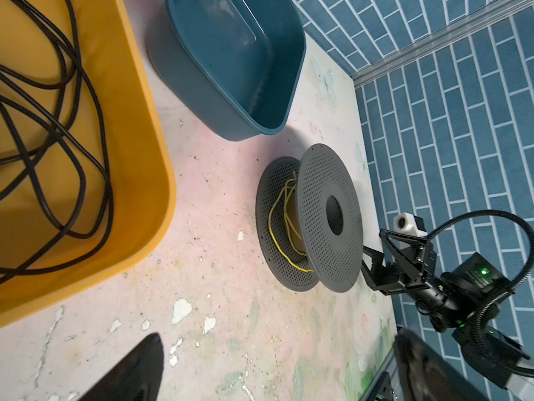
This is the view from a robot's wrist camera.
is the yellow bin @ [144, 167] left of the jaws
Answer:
Yes
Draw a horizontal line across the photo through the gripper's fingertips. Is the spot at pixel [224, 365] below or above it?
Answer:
In the photo, the spot at pixel [224, 365] is below the gripper's fingertips.
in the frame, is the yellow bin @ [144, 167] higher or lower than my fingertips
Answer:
In the frame, the yellow bin @ [144, 167] appears higher than the fingertips.
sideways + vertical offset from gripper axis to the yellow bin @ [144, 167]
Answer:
It's 9.6 centimetres left and 2.1 centimetres up.
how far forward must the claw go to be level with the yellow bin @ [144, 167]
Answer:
The yellow bin @ [144, 167] is 11.6 centimetres ahead.
